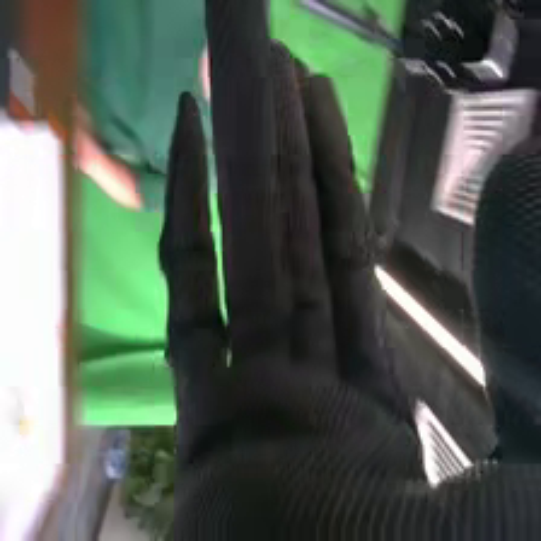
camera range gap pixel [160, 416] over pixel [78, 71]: 0.94 meters
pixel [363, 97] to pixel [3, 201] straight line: 1.31 meters
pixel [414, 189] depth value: 1.82 meters
